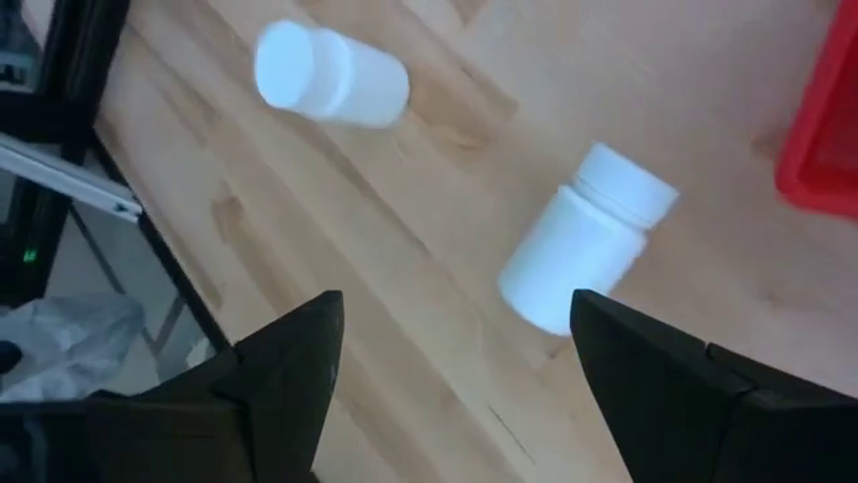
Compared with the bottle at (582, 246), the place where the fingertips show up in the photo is lower.
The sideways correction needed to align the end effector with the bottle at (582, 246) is 1.8 inches to the right.
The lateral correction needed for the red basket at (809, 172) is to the right.
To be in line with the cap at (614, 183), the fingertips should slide 2.2 inches to the right.
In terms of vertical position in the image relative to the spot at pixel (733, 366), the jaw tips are further up.
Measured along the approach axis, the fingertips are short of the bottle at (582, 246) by 2.1 inches.
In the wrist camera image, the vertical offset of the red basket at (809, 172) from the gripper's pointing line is 1.2 inches up.
